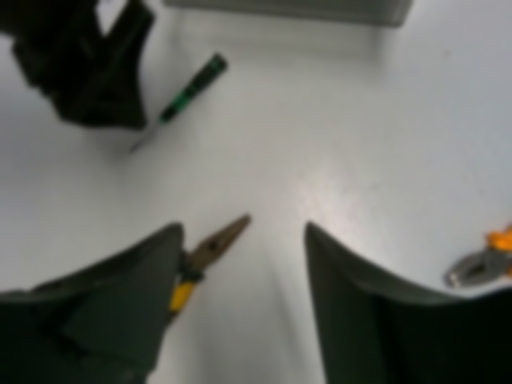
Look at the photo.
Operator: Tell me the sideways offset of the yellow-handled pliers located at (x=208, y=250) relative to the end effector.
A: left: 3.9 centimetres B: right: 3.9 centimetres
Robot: A
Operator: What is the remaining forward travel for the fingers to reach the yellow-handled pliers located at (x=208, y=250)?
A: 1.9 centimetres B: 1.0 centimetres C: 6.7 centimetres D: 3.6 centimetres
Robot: C
